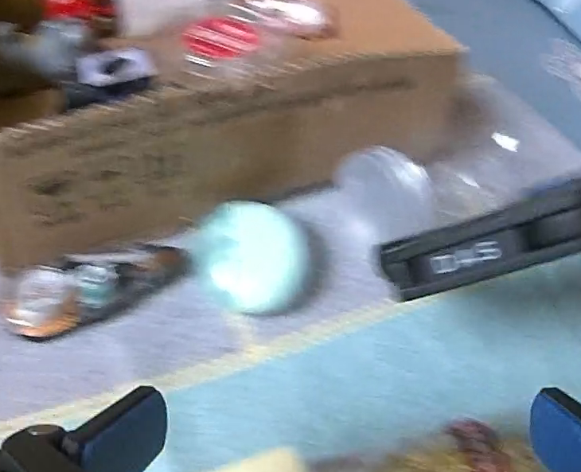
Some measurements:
What's the 3D distance the cardboard box at pixel 212,165 to the surface at 182,204, in millimetres? Roughly is fine.

24mm

How do the surface at 94,8 and the surface at 104,153 compare, which is closer to the camera?

The surface at 104,153

